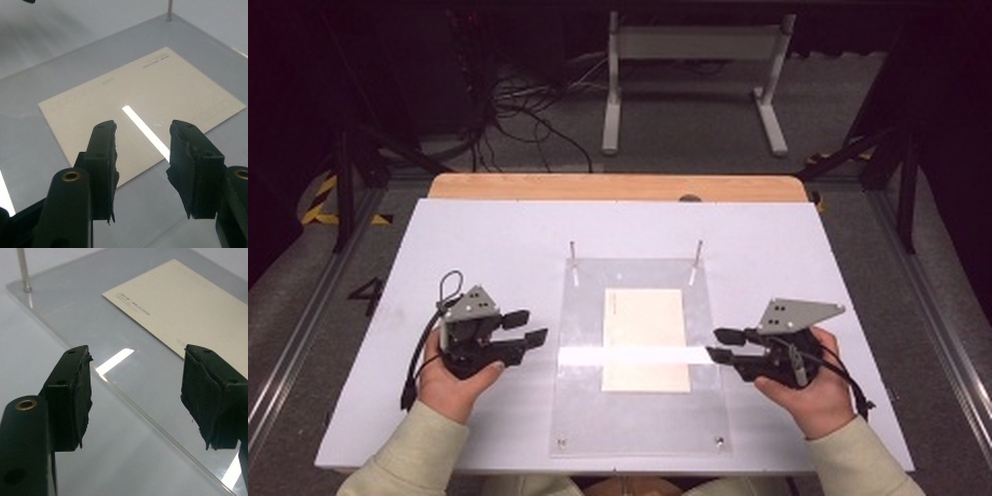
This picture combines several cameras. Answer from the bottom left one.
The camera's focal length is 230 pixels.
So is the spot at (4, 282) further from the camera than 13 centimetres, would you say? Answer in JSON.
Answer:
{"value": true}
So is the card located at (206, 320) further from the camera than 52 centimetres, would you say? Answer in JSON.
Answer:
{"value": false}
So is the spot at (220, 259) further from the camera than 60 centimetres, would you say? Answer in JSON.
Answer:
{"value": false}
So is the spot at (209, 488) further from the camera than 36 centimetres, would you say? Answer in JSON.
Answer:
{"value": false}
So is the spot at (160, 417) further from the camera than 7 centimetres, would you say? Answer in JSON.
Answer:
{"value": true}
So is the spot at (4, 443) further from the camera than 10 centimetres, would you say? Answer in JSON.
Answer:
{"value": false}
